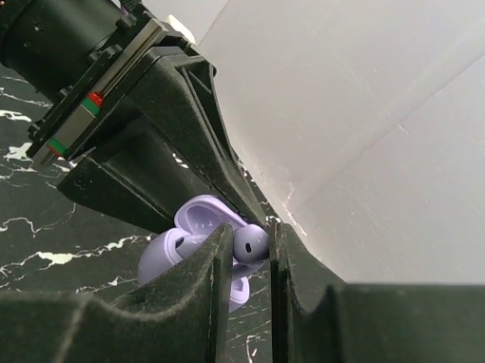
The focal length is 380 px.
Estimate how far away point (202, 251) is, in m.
0.11
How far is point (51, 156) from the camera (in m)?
0.15
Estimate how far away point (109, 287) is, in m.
0.34
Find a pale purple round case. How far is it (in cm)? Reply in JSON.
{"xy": [203, 212], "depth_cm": 15.9}
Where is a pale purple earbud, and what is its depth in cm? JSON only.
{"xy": [251, 240], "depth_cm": 14.2}
